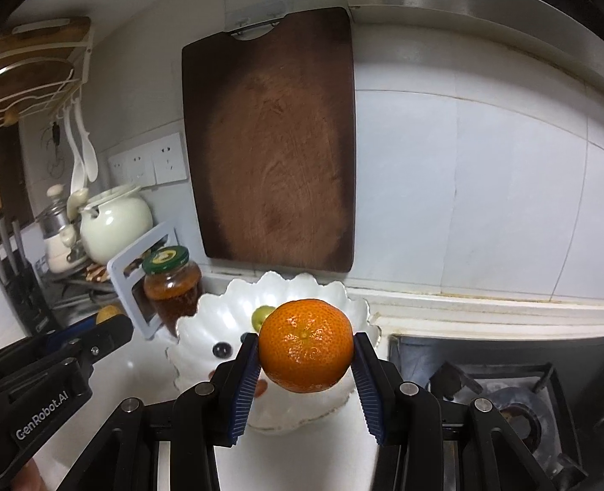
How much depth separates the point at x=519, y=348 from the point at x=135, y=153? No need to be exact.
~15 cm

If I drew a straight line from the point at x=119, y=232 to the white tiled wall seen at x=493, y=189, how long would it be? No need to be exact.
~60 cm

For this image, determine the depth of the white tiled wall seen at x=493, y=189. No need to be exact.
~30 cm

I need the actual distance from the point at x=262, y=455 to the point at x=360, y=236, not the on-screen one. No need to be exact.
~33 cm

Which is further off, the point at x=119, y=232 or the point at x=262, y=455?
The point at x=119, y=232

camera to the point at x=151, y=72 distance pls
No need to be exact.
~35 cm

